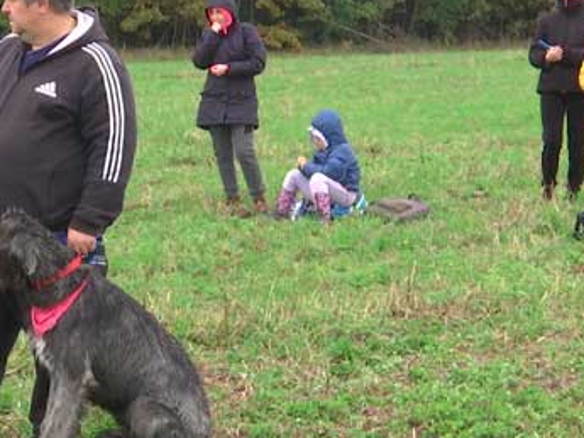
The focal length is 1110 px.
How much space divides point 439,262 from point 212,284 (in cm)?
187

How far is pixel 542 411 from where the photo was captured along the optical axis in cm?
572

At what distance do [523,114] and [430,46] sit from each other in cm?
3306

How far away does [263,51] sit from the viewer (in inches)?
443

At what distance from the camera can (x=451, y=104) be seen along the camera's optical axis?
2170 centimetres

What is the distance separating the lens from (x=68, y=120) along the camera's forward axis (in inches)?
190

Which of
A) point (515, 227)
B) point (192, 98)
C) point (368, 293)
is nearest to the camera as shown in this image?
point (368, 293)

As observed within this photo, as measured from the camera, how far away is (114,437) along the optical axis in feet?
17.0

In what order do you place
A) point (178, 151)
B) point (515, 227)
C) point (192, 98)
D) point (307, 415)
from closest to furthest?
1. point (307, 415)
2. point (515, 227)
3. point (178, 151)
4. point (192, 98)

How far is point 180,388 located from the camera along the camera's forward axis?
16.4ft

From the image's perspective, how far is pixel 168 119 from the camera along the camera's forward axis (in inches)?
755

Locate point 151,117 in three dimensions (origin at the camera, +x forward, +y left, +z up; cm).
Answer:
(1944, 248, 180)

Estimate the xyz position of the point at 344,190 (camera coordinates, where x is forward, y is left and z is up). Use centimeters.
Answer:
(1079, -51, 28)

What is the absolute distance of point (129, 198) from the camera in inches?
477

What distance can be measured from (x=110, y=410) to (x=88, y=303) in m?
0.53

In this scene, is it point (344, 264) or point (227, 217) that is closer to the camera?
point (344, 264)

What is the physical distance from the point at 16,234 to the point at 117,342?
0.70 m

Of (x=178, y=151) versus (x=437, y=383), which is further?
(x=178, y=151)

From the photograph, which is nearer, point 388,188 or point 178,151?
point 388,188

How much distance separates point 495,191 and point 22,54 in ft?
26.2

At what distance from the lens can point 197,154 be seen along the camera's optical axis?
50.0 ft

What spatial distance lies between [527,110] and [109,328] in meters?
16.5

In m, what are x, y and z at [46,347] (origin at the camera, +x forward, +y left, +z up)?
(4.81, 1.07, -0.56)
